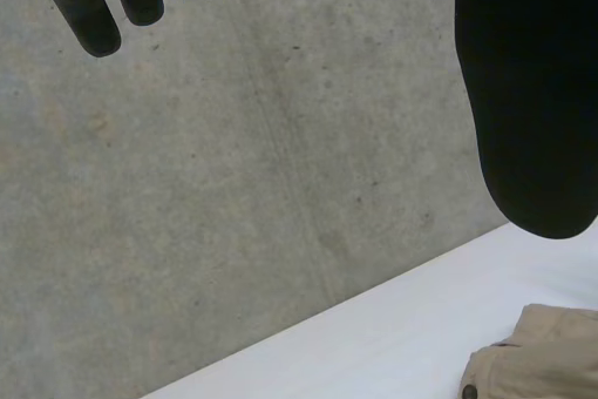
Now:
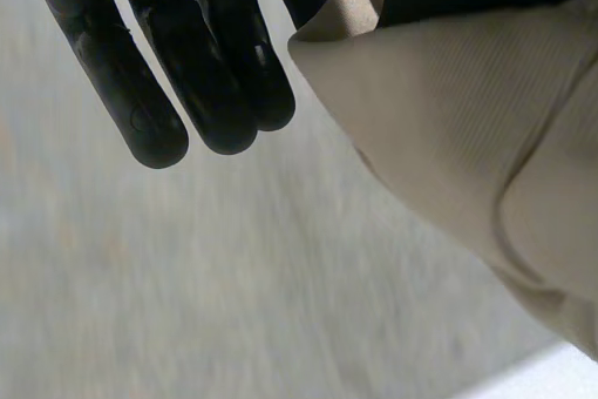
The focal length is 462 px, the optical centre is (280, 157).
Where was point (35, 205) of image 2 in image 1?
[19, 83]
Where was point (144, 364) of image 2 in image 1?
[138, 231]
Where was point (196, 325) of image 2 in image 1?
[185, 197]
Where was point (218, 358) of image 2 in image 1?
[207, 226]
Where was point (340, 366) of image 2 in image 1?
[320, 233]
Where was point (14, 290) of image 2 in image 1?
[8, 164]
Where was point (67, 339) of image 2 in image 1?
[63, 209]
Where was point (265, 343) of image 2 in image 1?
[250, 213]
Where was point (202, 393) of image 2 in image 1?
[193, 256]
